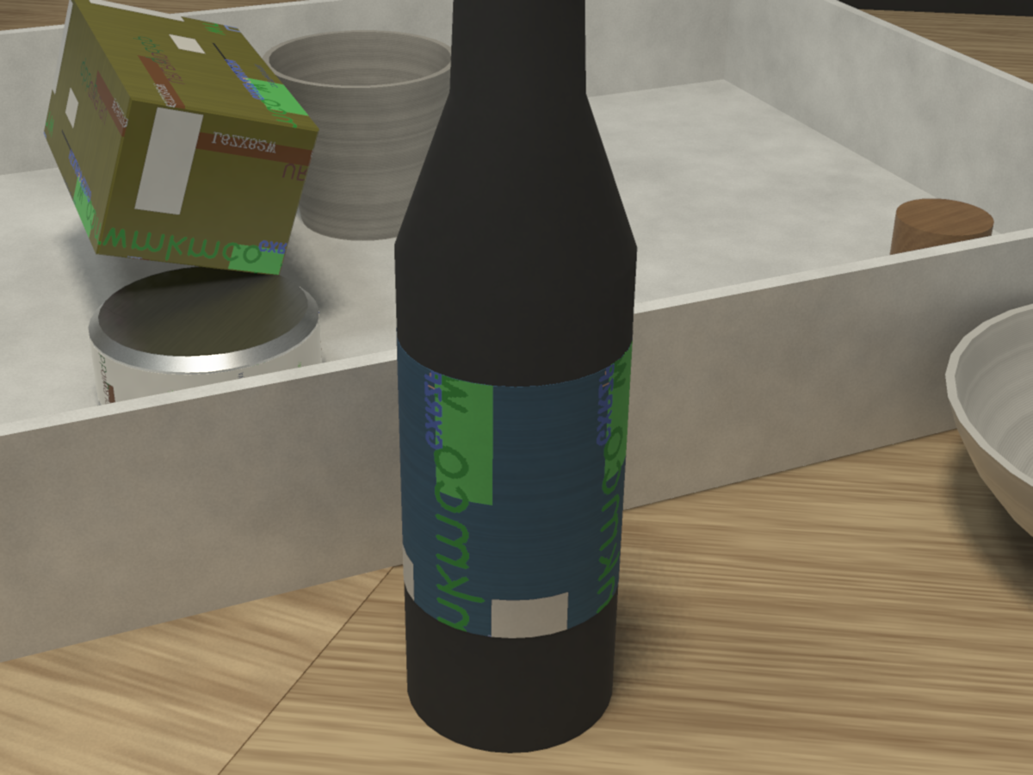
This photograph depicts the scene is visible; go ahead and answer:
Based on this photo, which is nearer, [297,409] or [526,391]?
[526,391]

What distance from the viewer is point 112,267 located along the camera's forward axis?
0.675 m

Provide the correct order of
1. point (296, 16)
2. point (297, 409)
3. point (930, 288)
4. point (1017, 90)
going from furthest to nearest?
point (296, 16), point (1017, 90), point (930, 288), point (297, 409)

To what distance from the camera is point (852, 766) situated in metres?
0.409

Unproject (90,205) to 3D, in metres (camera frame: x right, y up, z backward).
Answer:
(-0.160, 0.068, -0.565)

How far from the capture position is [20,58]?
0.749 metres

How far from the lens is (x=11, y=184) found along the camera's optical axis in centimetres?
76.0

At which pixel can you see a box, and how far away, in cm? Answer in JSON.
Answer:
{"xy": [176, 139], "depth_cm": 54.3}

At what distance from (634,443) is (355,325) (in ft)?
0.558

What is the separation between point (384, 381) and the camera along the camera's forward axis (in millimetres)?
451

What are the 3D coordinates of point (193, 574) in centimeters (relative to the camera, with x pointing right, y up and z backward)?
(-9.8, -5.7, -45.5)

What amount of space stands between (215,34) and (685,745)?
37.5cm

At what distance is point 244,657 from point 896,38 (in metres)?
0.494

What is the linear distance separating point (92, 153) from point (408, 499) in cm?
25.0

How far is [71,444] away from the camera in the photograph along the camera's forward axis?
41.8 centimetres

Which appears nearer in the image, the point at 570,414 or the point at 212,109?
the point at 570,414

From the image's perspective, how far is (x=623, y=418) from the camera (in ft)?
1.252

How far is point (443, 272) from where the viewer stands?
34.8 centimetres
